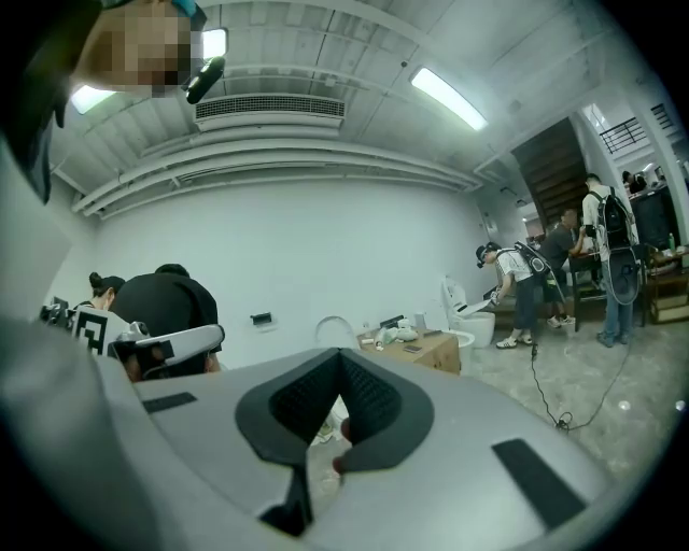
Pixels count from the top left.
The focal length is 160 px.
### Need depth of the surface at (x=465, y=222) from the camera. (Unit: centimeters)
Maybe 265.1 cm.

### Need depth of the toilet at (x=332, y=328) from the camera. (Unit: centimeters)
Maybe 134.3 cm.

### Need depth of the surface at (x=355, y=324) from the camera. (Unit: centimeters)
Maybe 165.1 cm.

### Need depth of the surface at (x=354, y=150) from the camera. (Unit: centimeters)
Maybe 146.4 cm.

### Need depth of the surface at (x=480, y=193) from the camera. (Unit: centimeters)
Maybe 302.9 cm.

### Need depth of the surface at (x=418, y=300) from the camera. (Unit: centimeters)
Maybe 193.9 cm.

